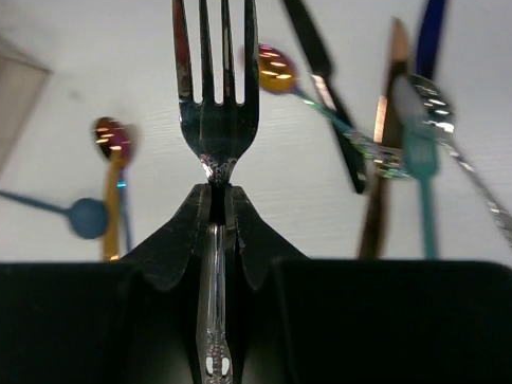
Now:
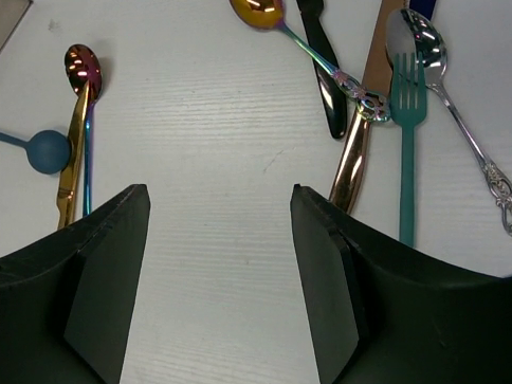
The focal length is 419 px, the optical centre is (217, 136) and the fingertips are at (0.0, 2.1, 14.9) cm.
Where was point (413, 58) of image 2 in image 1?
[421, 119]
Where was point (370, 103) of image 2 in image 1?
[386, 160]
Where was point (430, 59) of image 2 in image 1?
[437, 119]
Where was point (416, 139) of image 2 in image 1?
[432, 189]
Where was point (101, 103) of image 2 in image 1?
[132, 168]
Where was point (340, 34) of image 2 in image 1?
[350, 92]
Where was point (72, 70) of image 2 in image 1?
[103, 143]
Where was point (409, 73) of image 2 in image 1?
[420, 131]
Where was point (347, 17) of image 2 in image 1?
[355, 76]
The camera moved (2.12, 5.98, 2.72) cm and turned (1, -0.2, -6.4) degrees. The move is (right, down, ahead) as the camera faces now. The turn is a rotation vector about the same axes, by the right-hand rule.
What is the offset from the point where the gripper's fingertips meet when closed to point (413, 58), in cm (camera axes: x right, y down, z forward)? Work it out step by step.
In image 1: (421, 119)
Lens distortion: small
Without the rotation = (421, 119) rotated by (-1, 0.2, 6.4) degrees = (423, 149)
Parallax in y = 149 − 58 = 91 px
Pixels from centre = 149 − 136 = 13 px
Depth = (focal length × move down − pixels from centre × move ahead) / parallax = (419 × 5.98 − 13 × 2.72) / 91 = (2505.62 − 35.36) / 91 = 2470.26 / 91 = 27.1 cm
Right of the camera = (x − centre x) × depth / focal length = (413 − 217) × 27.1 / 419 = 12.7 cm
Down from the camera = (y − centre y) × depth / focal length = (58 − 136) × 27.1 / 419 = -5.0 cm
Offset = (right, down, depth) − fingertips = (12.7, -5.0, 27.1) − (0.0, 2.1, 14.9) = (12.7, -7.1, 12.2) cm
Is that point where the fingertips would close? no
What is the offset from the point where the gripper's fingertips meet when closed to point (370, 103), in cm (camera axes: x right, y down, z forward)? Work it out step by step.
In image 1: (386, 160)
Lens distortion: small
Without the rotation = (386, 160) rotated by (-1, 0.2, 6.4) degrees = (384, 186)
Parallax in y = 186 − 103 = 83 px
Pixels from centre = 186 − 136 = 50 px
Depth = (focal length × move down − pixels from centre × move ahead) / parallax = (419 × 5.98 − 50 × 2.72) / 83 = (2505.62 − 136) / 83 = 2369.62 / 83 = 28.5 cm
Right of the camera = (x − centre x) × depth / focal length = (370 − 217) × 28.5 / 419 = 10.4 cm
Down from the camera = (y − centre y) × depth / focal length = (103 − 136) × 28.5 / 419 = -2.2 cm
Offset = (right, down, depth) − fingertips = (10.4, -2.2, 28.5) − (0.0, 2.1, 14.9) = (10.4, -4.3, 13.6) cm
Is that point where the fingertips would close? no
